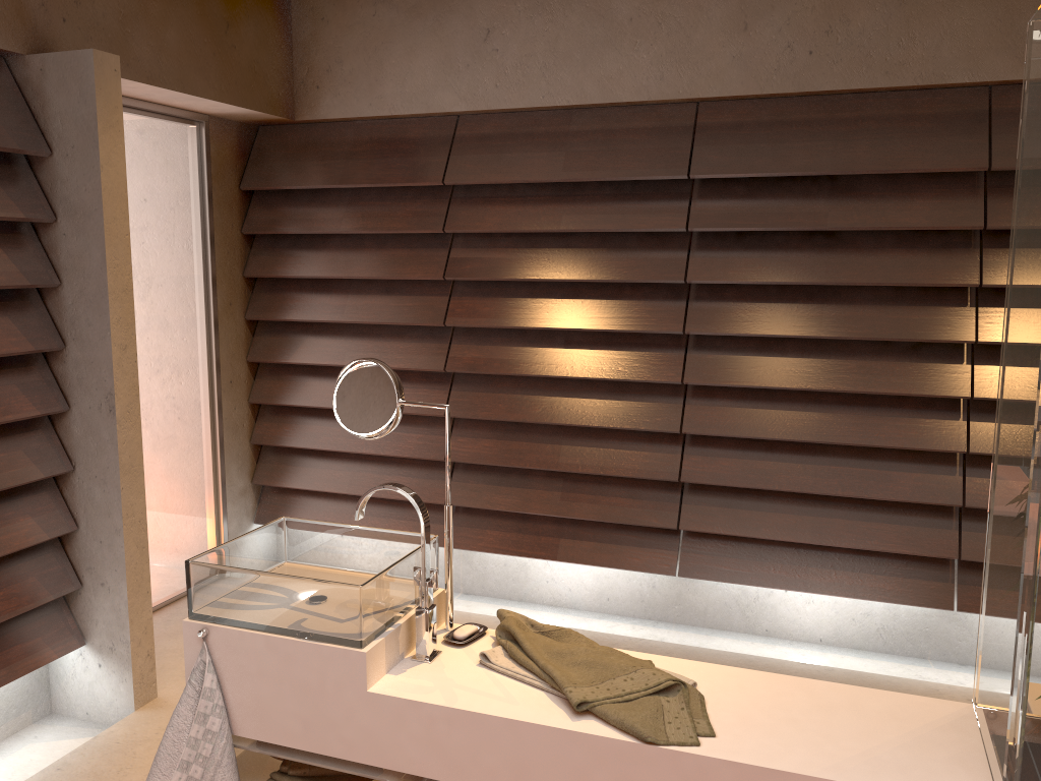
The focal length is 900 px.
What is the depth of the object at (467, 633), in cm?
194.7
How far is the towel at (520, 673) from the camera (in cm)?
176.9
